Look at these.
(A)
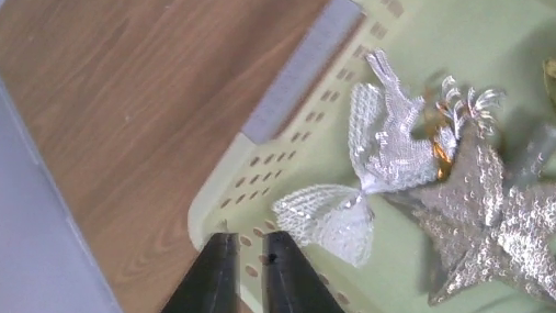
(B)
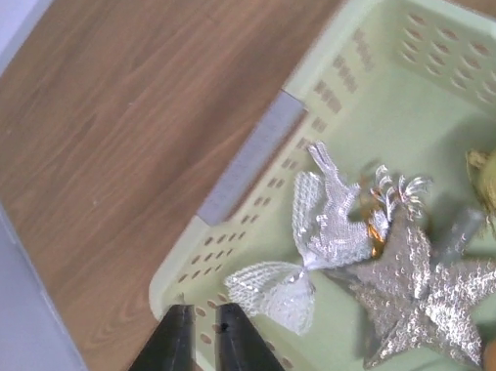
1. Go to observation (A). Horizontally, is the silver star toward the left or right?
right
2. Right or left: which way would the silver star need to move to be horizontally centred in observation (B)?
left
